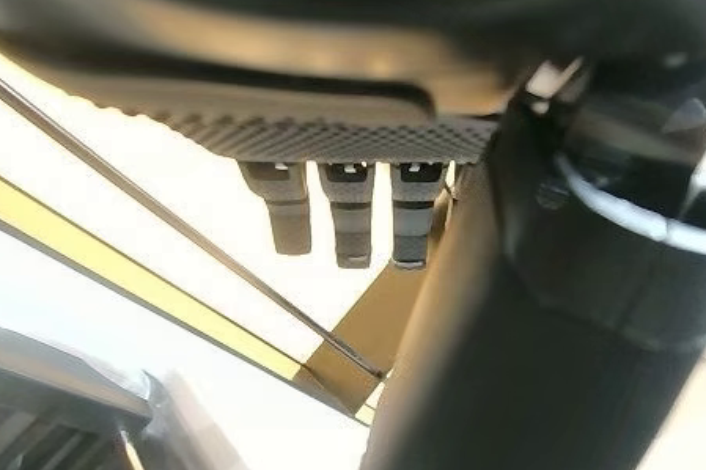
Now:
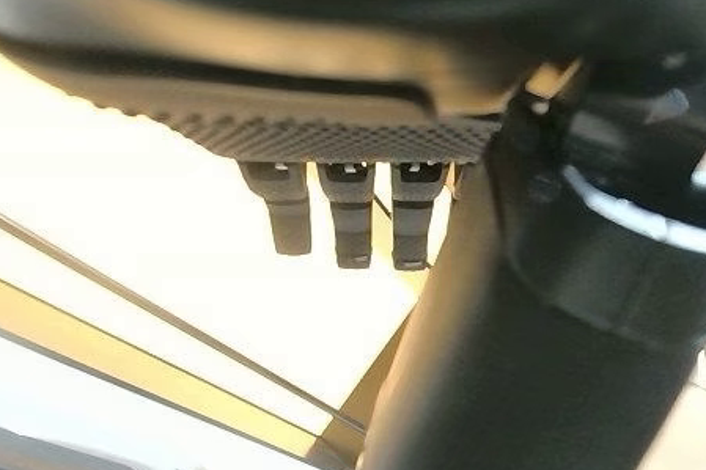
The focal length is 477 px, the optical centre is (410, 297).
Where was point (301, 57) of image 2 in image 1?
on the gripper
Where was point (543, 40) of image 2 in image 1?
on the gripper
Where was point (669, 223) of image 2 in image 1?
on the gripper
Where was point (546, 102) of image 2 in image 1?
on the gripper
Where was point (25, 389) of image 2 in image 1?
out of view
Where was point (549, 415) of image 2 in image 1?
on the gripper
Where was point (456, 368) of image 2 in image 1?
on the gripper
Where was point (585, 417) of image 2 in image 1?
on the gripper
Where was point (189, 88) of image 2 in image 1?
on the gripper
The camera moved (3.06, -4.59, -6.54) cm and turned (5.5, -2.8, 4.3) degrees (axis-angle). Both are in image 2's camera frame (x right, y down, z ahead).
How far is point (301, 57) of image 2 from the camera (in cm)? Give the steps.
In image 1: it moves with the camera, so can't triangulate
Depth ≈ 4.8 cm
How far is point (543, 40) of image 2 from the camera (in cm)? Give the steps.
In image 1: it moves with the camera, so can't triangulate
Depth ≈ 4.7 cm
